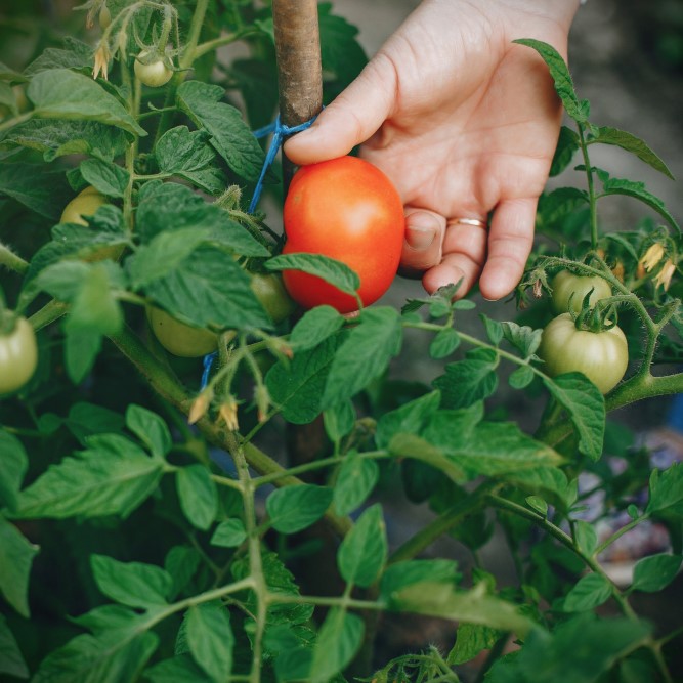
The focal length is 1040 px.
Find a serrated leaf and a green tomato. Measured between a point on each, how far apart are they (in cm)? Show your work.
Serrated leaf: at (93, 482), depth ~ 37.5 cm
Green tomato: at (584, 352), depth ~ 45.3 cm
Gap in the image plane ~ 20.0 cm
Depth gap = 45.3 - 37.5 = 7.8 cm
Straight-line distance = sqrt(gap in the image plane**2 + depth gap**2) = sqrt(20.0**2 + 7.8**2) = 21.5 cm
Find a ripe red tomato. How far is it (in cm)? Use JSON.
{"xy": [344, 228], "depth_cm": 46.7}
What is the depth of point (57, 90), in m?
0.402
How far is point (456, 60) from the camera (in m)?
0.573
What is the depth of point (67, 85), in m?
0.403
